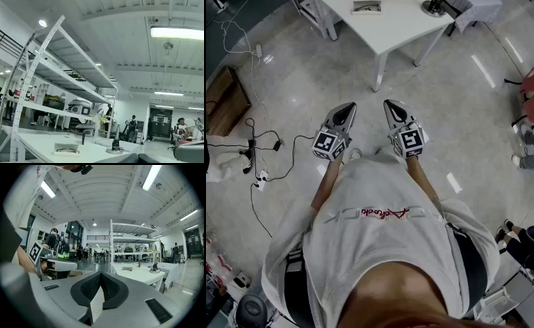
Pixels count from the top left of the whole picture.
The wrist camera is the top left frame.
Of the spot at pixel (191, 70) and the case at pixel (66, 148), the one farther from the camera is the spot at pixel (191, 70).
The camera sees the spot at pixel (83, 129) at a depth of 2.03 m.
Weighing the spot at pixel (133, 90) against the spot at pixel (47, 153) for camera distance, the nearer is the spot at pixel (47, 153).
